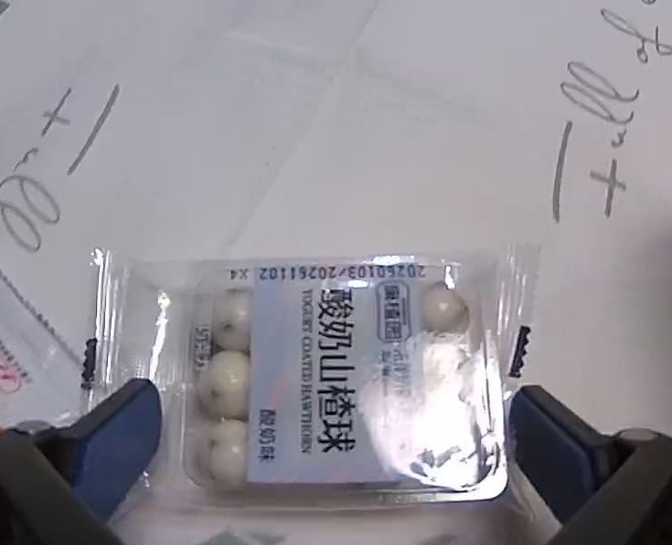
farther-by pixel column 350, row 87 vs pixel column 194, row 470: 2.3 in
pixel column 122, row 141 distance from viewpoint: 8.2 in
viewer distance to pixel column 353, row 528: 6.3 in
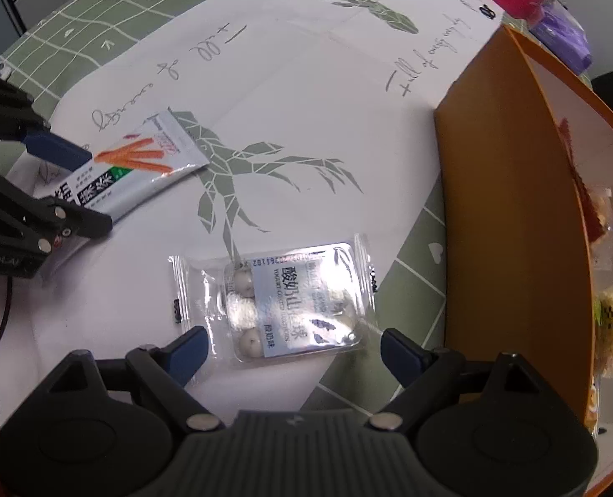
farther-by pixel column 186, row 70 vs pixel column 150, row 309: 1.9 in
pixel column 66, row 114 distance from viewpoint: 7.3 in
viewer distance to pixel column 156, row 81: 8.2 in
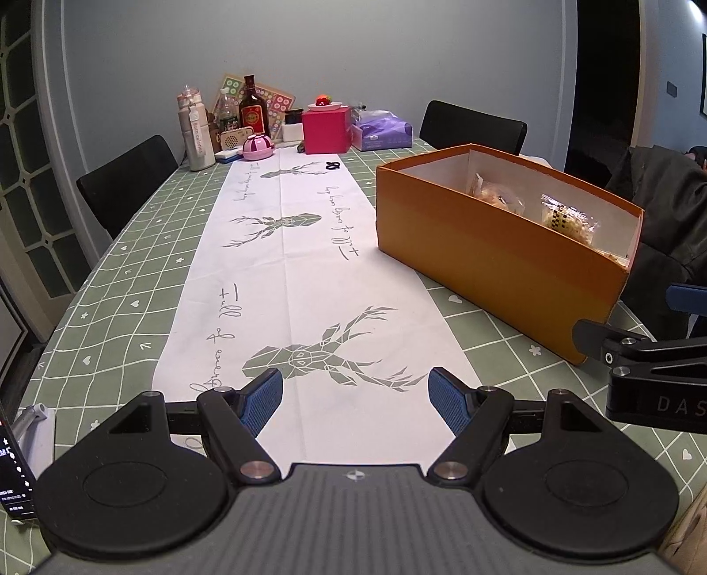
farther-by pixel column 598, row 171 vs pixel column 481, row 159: 73.4 in
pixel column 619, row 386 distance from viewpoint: 3.3 in
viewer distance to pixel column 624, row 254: 13.4 in
